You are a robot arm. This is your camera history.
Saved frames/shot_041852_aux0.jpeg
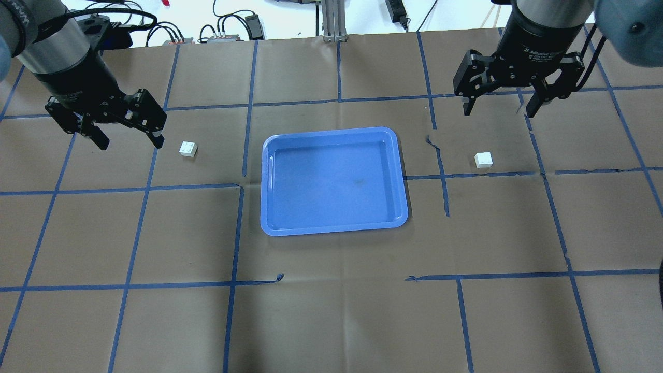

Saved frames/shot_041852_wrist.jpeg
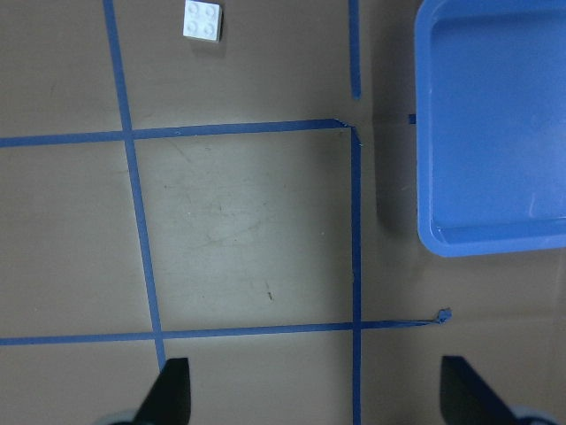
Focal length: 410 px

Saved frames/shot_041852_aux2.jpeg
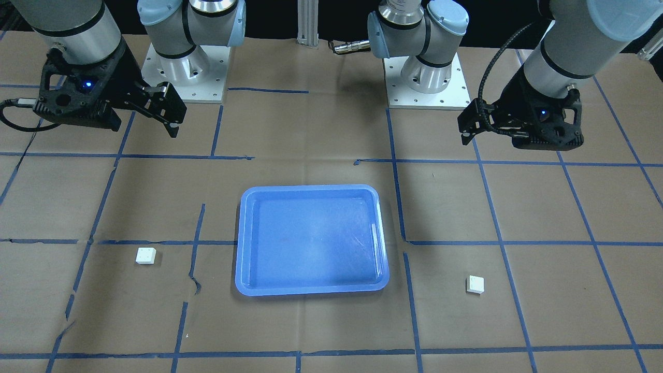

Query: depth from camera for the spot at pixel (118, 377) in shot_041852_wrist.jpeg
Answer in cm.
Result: 51.2 cm
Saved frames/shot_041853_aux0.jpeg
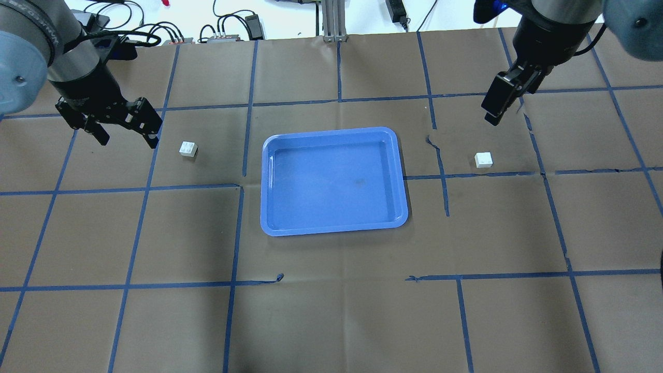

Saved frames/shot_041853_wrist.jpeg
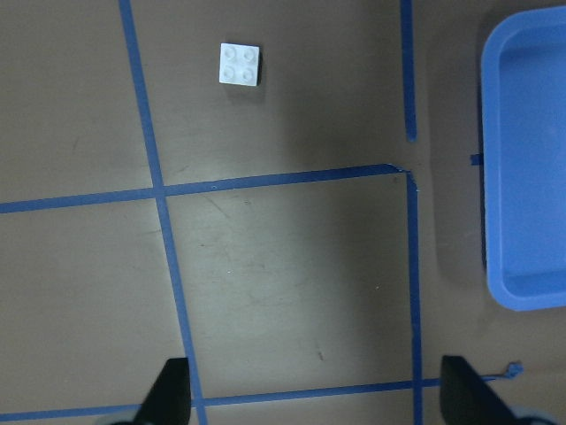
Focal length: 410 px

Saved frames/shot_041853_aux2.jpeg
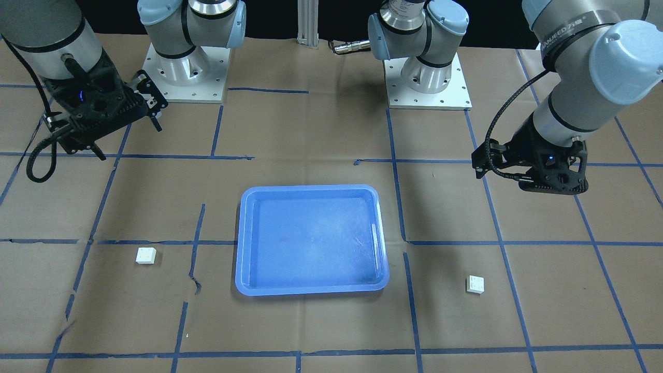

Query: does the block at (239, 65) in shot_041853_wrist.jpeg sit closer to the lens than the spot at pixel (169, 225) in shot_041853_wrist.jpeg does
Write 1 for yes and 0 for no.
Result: 1
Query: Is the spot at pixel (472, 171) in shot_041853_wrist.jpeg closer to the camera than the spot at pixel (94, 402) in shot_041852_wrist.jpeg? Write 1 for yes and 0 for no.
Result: 1
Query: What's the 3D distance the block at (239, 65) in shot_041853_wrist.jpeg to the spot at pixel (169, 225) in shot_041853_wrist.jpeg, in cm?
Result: 16.5 cm
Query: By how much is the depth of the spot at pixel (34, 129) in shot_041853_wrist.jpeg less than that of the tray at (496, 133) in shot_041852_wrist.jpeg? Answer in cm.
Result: 5.8 cm
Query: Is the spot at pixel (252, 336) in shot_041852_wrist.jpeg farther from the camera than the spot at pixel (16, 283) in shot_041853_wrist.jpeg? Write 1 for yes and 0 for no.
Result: 1
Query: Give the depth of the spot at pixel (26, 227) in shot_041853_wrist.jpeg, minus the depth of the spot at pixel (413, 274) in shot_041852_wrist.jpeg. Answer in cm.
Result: -7.7 cm
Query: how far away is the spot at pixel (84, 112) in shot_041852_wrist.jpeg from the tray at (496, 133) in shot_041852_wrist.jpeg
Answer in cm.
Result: 43.5 cm
